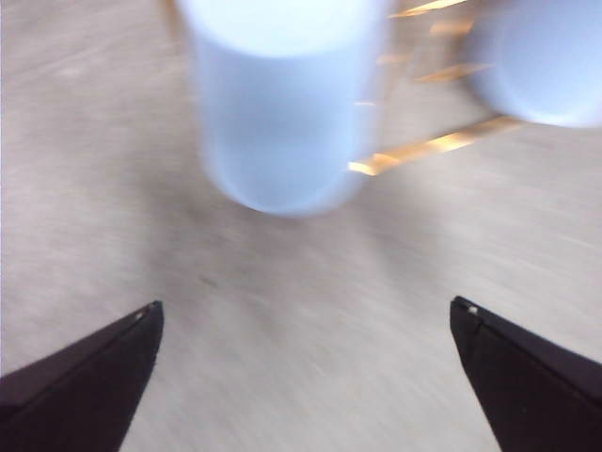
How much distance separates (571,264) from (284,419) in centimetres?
19.4

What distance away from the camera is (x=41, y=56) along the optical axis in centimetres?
29.5

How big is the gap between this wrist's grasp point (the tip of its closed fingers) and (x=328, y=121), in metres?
0.073

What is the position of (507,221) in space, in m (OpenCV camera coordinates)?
(0.124, -0.003, 0.267)

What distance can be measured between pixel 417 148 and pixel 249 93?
167 mm

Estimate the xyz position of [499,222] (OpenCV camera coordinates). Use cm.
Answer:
(11.9, -0.3, 26.7)

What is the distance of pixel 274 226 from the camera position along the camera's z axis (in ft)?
0.880

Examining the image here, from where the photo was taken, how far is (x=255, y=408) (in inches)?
9.60

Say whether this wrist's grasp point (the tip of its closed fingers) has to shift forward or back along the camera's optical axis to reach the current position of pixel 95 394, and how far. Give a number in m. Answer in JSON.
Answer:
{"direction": "back", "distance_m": 0.037}

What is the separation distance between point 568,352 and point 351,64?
105mm

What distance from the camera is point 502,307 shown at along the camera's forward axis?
0.255 meters

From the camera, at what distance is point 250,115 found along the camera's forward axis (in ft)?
0.491

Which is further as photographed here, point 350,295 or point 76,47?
point 76,47

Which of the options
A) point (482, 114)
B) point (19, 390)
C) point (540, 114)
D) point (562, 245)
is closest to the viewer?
point (19, 390)

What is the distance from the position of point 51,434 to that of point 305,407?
17.8cm

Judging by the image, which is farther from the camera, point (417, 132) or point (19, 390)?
point (417, 132)

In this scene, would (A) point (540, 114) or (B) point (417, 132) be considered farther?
(B) point (417, 132)

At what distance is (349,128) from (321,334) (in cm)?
12.7

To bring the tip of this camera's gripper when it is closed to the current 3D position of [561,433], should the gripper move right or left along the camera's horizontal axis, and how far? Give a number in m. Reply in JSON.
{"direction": "right", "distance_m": 0.051}

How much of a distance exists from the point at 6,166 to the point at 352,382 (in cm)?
25.7

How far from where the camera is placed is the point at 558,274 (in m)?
0.260

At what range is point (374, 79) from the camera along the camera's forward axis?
0.953ft

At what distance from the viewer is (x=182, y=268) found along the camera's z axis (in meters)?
0.262

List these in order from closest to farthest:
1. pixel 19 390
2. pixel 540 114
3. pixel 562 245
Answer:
pixel 19 390 < pixel 540 114 < pixel 562 245

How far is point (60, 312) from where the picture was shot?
0.256 meters

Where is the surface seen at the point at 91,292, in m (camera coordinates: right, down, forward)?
(-0.130, 0.040, 0.259)

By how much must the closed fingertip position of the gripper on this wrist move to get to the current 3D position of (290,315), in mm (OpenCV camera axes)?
(-11, 27, 123)
